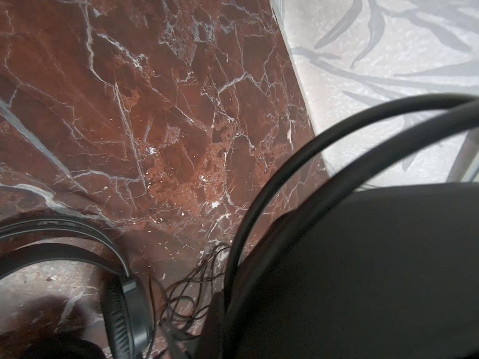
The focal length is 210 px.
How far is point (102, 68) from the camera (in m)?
0.247
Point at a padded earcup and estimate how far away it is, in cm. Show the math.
Location: (113, 304)
Opposite edges: (104, 323), (127, 319)
Size in the image = sqrt((127 - 104)^2 + (323 - 319)^2) = 23 px
Physical size ≈ 2.6 cm
Distance from the camera = focal length * physical size / size in the image = 210 * 2.6 / 23 = 23.7 cm
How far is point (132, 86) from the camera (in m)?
0.273
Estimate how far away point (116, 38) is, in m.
0.249
